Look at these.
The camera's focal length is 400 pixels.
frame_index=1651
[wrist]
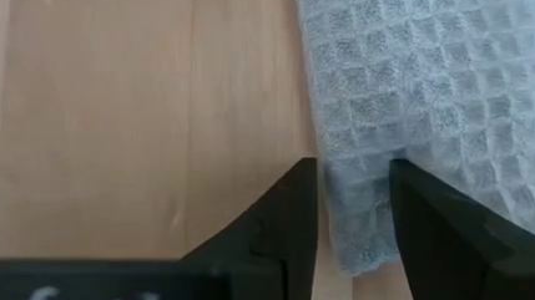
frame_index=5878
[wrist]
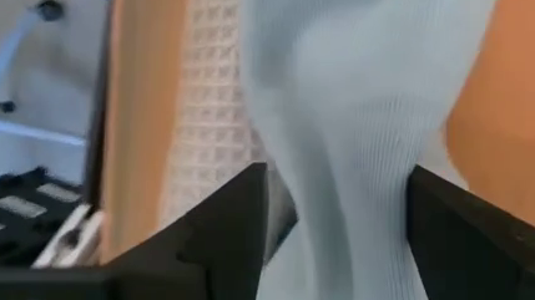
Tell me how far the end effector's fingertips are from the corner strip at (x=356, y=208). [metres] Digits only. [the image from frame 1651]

0.008

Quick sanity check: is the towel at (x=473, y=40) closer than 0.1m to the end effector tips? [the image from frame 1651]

Yep.

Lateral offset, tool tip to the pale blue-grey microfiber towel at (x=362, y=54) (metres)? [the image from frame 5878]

right: 0.005

